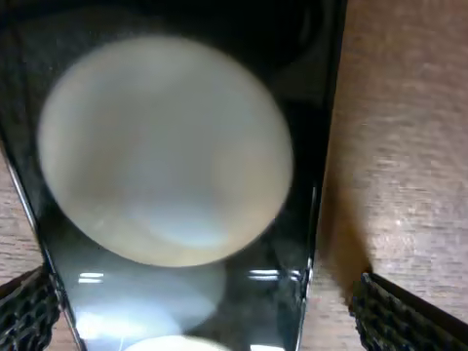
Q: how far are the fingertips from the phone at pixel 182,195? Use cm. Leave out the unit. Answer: 3
